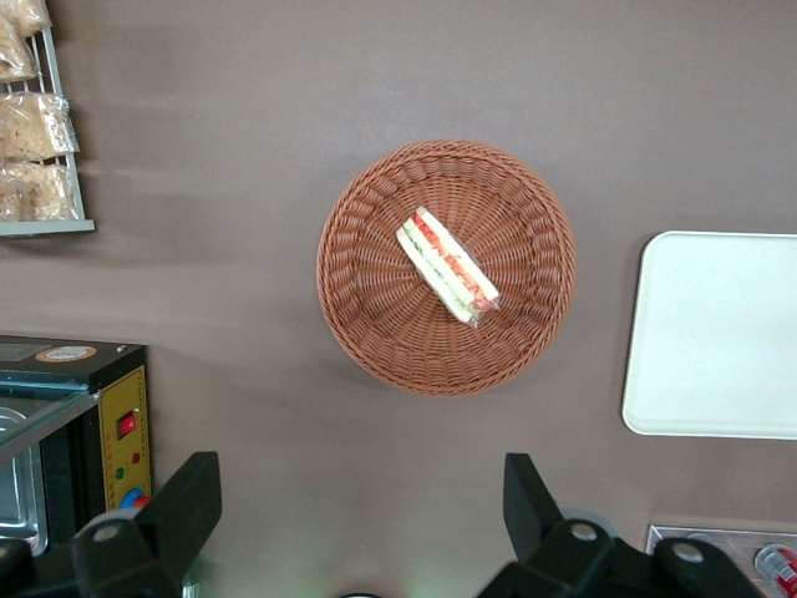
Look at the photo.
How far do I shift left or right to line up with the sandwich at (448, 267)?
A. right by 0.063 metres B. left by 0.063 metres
A.
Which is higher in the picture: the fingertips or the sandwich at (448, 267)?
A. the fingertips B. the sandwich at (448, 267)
B.
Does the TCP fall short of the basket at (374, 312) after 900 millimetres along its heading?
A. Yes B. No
B.
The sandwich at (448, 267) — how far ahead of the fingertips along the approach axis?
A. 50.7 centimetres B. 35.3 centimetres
B.
